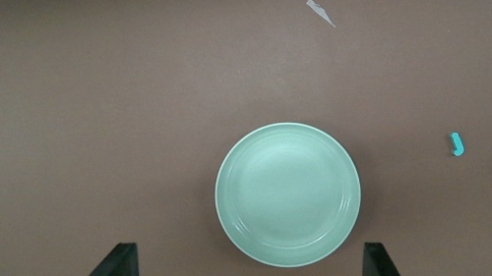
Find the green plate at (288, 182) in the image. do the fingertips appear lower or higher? Lower.
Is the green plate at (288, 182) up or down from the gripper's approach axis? Down.
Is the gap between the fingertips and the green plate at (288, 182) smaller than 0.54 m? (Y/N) Y.
